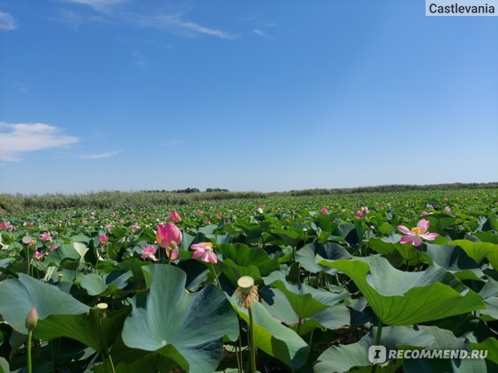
The vector from the point at (194, 269) to the lotus seed pod seen at (246, 292) has a length of 0.85 m.
Looking through the camera, the lotus seed pod seen at (246, 292) is about 1.42 m away.
From the viewpoint of this photo, the green lotus leaf seen at (407, 290) is 1.69 m away.
Seen from the camera, the pink lotus flower seen at (417, 233) lies at a depth of 2.39 m.
Of the point at (213, 305) and the point at (194, 269), the one with the larger depth is the point at (194, 269).
The segment joining the pink lotus flower seen at (417, 233) and the green lotus leaf seen at (407, 290) has a length of 0.76 m.
